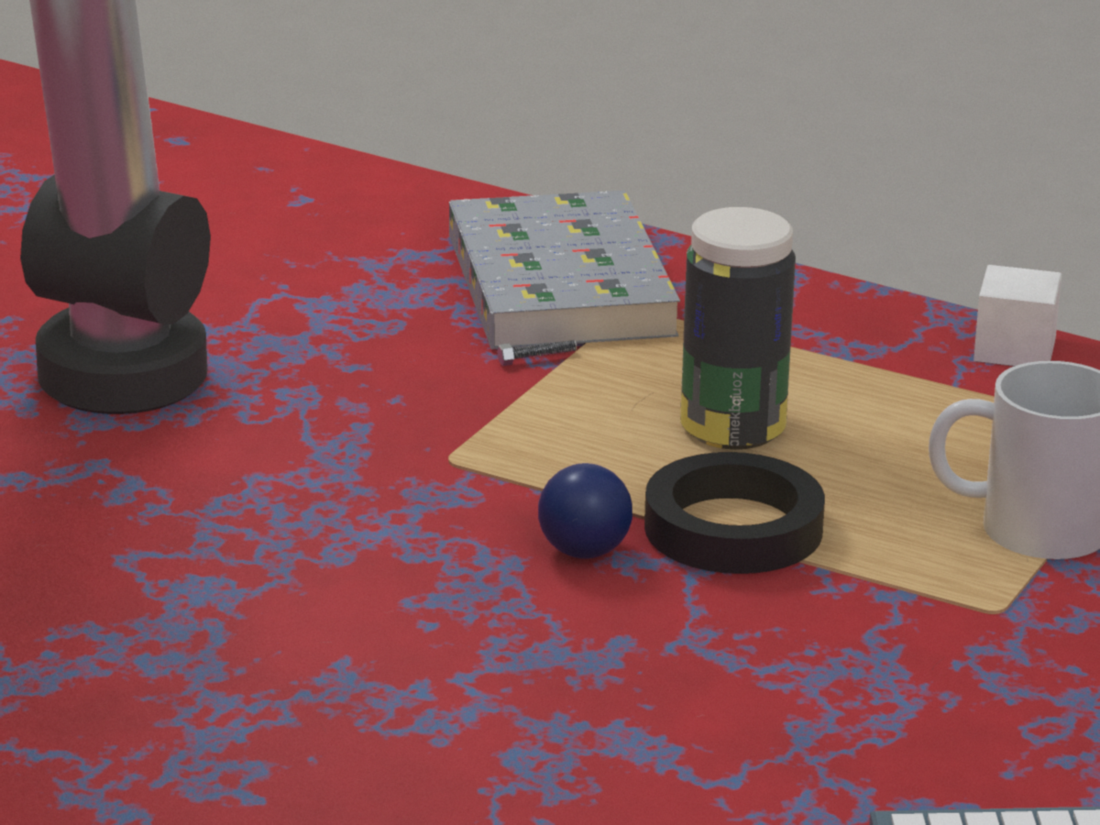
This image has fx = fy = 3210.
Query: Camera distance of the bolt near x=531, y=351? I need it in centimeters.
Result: 214 cm.
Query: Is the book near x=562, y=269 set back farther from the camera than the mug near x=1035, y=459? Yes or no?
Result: Yes.
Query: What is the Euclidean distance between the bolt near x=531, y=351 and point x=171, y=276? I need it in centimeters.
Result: 25 cm.
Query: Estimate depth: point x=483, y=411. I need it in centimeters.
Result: 209 cm.
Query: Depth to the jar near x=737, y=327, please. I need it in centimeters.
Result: 199 cm.
